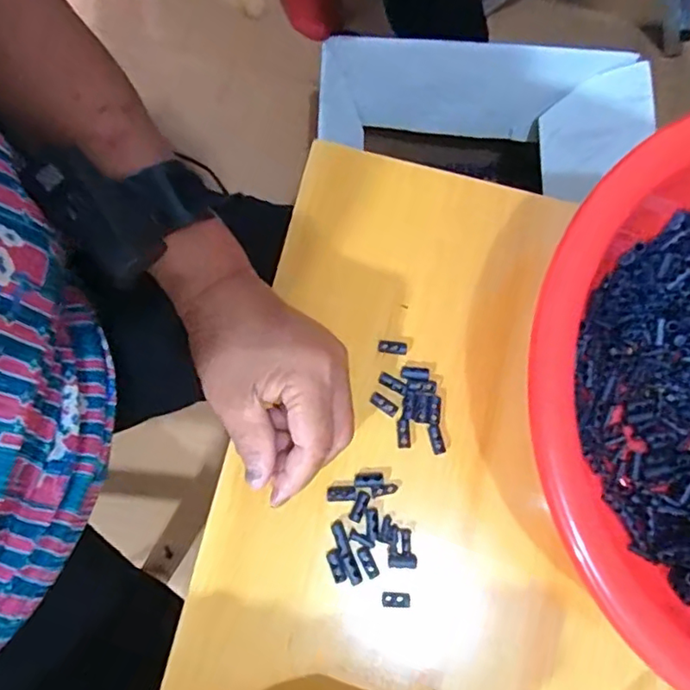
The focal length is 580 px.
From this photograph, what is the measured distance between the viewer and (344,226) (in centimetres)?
39.9

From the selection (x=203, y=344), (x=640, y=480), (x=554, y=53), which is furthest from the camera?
(x=554, y=53)

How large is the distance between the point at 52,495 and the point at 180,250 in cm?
14.9

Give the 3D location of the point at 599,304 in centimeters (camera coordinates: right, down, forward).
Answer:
(16.3, -2.6, 36.4)

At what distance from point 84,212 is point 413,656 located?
0.311m

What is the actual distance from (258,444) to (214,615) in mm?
116

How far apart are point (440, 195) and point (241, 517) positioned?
249mm

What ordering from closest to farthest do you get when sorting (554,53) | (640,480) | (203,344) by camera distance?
(203,344) → (640,480) → (554,53)

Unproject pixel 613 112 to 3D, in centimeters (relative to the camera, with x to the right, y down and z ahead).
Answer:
(32.3, -27.8, 68.0)

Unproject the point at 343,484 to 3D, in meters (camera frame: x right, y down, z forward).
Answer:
(0.000, 0.088, 0.368)

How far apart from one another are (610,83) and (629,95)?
2.7 cm

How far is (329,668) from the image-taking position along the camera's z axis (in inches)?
13.75

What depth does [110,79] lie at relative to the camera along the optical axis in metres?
0.328

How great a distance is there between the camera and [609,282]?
362 millimetres

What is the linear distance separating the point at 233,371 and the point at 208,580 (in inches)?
5.40

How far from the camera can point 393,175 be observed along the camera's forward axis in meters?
0.406

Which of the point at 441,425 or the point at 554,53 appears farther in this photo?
the point at 554,53

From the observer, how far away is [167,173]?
328mm

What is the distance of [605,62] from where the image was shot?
26.51 inches

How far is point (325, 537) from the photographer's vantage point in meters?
0.361

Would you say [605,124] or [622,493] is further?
[605,124]

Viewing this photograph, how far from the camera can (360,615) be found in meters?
0.352

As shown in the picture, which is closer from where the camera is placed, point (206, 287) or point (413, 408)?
point (206, 287)
